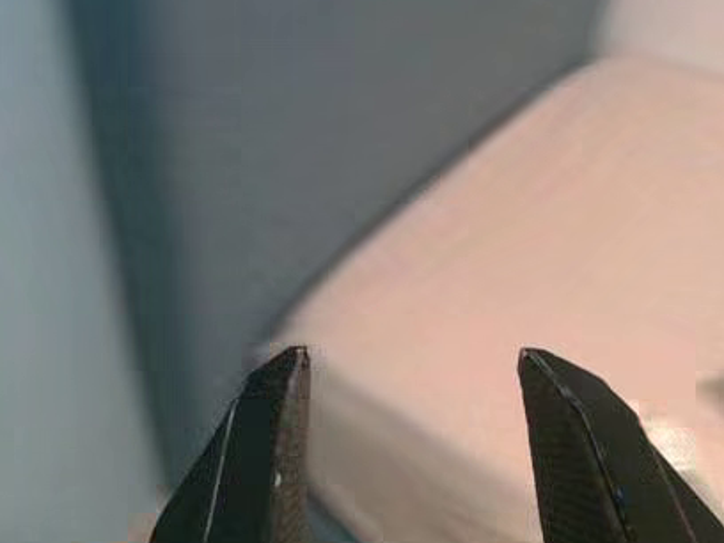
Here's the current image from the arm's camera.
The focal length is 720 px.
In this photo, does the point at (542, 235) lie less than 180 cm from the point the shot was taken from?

Yes

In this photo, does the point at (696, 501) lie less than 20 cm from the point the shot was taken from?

Yes

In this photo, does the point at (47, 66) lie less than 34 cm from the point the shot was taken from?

No

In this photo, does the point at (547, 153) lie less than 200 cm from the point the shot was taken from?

Yes

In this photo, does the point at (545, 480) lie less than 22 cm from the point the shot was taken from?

Yes

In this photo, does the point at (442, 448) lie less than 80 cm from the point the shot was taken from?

Yes

